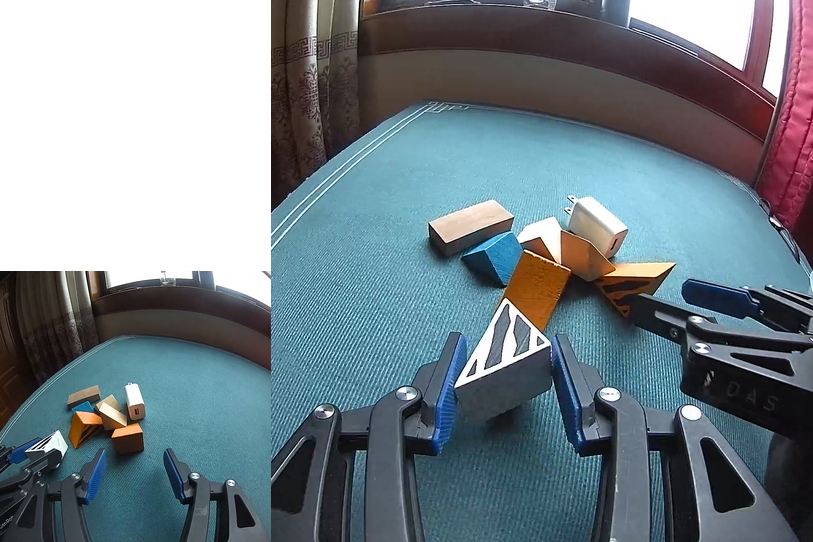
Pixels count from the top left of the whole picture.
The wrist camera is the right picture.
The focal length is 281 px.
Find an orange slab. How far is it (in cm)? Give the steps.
Position in the image: (536, 289)
Edge pixels: (510, 279), (558, 301)
Size in the image = sqrt((558 - 510)^2 + (301 - 279)^2) = 53 px
Actual size: about 3.0 cm
Depth = focal length * actual size / size in the image = 281 * 3.0 / 53 = 15.9 cm
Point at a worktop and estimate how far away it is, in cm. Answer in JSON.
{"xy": [333, 241], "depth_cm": 19.0}
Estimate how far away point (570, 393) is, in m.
0.081
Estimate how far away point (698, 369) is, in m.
0.076
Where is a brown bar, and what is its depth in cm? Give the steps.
Position in the image: (470, 227)
Edge pixels: (431, 242), (506, 209)
Size in the image = sqrt((506 - 431)^2 + (242 - 209)^2) = 82 px
Actual size: about 6.2 cm
Depth = focal length * actual size / size in the image = 281 * 6.2 / 82 = 21.2 cm
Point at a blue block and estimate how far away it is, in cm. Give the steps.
Position in the image: (493, 257)
Edge pixels: (476, 274), (521, 248)
Size in the image = sqrt((521 - 476)^2 + (274 - 248)^2) = 52 px
Actual size: about 3.5 cm
Depth = focal length * actual size / size in the image = 281 * 3.5 / 52 = 18.9 cm
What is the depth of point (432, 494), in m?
0.091
